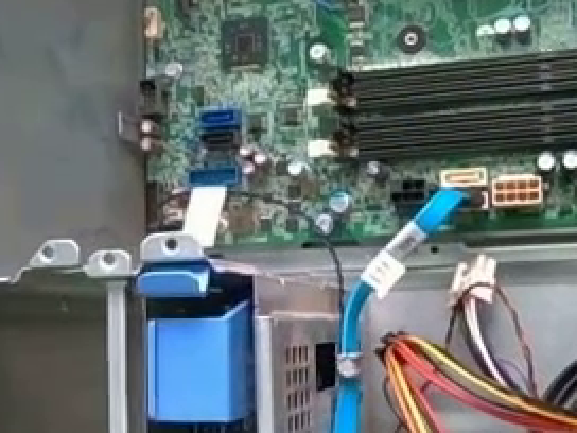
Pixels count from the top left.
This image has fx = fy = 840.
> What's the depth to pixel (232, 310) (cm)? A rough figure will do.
21 centimeters.
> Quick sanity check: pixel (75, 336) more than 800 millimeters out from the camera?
No.
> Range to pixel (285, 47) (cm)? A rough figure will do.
36 centimeters.
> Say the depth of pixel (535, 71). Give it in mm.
327 millimeters.
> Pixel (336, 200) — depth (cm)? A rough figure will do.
34 centimeters.
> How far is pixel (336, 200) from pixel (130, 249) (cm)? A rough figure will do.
9 centimeters.
